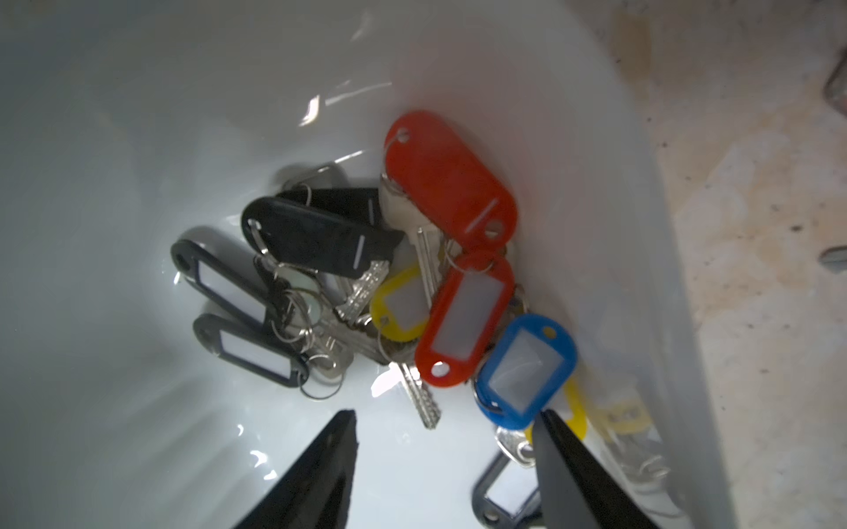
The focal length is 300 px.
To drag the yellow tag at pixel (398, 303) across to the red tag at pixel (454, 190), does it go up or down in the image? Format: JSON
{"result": "up"}
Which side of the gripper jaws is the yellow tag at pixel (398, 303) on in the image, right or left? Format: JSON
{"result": "left"}
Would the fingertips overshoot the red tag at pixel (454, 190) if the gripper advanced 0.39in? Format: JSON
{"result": false}
